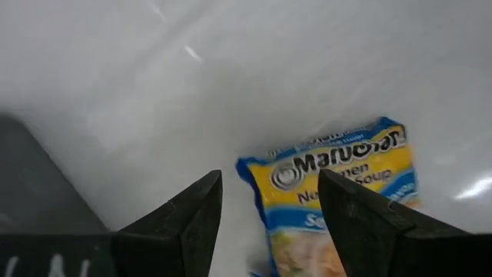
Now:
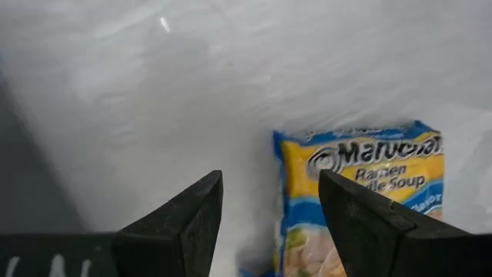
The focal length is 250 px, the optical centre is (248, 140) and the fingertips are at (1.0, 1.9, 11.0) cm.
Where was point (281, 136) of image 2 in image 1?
[246, 160]
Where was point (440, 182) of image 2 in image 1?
[410, 172]
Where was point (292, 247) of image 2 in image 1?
[278, 248]
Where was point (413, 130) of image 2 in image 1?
[375, 128]
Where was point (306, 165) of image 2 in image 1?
[270, 180]
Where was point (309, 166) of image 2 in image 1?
[273, 181]
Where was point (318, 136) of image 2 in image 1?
[281, 153]
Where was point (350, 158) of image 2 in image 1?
[308, 167]
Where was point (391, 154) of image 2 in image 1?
[348, 157]
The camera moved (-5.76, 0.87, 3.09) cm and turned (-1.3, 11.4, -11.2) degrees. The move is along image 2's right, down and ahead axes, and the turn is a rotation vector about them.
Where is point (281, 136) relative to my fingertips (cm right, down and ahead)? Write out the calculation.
Match in image 1: (246, 160)
Lens distortion: small
Without the rotation = (246, 160) rotated by (1.3, -11.4, 11.2) degrees = (192, 149)
Shift in x = 192 − 281 = -89 px
Pixels from centre = 192 − 248 = -56 px
Depth = (focal length × move right − pixels from centre × move ahead) / shift = (250 × (-5.76) − (-56) × 3.09) / (-89) = (-1440 − (-173.04)) / (-89) = -1266.96 / (-89) = 14.2 cm
Right of the camera = (x − centre x) × depth / focal length = (281 − 248) × 14.2 / 250 = 1.9 cm
Down from the camera = (y − centre y) × depth / focal length = (136 − 140) × 14.2 / 250 = -0.2 cm
From the fingertips = (right, down, depth) − fingertips = (1.9, -0.2, 14.2) − (1.0, 1.9, 11.0) = (0.9, -2.1, 3.2) cm
Would closing now pinch that exact spot? no
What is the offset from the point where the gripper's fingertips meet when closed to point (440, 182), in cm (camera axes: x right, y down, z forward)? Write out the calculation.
Match in image 1: (410, 172)
Lens distortion: small
Without the rotation = (410, 172) rotated by (1.3, -11.4, 11.2) degrees = (339, 187)
Shift in x = 339 − 440 = -101 px
Pixels from centre = 339 − 248 = 91 px
Depth = (focal length × move right − pixels from centre × move ahead) / shift = (250 × (-5.76) − 91 × 3.09) / (-101) = (-1440 − 281.19) / (-101) = -1721.19 / (-101) = 17.0 cm
Right of the camera ≈ 13.3 cm
Down from the camera ≈ 2.9 cm
From the fingertips = (right, down, depth) − fingertips = (13.3, 2.9, 17.0) − (1.0, 1.9, 11.0) = (12.3, 1.0, 6.0) cm
Would closing now pinch that exact spot? no
